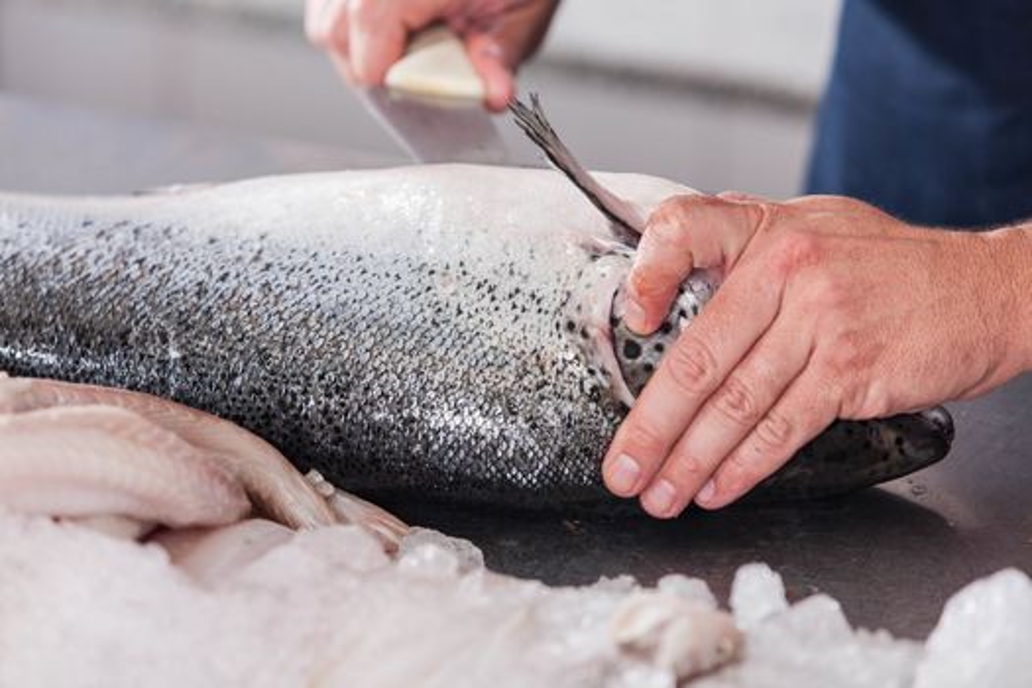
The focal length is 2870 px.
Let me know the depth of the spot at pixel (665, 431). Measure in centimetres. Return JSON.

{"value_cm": 110.7}

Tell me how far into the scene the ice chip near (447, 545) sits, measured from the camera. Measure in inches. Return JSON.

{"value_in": 42.7}

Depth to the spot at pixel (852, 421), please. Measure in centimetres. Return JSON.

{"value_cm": 113.0}

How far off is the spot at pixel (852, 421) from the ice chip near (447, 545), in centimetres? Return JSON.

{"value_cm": 17.1}

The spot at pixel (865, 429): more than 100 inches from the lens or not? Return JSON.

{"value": false}

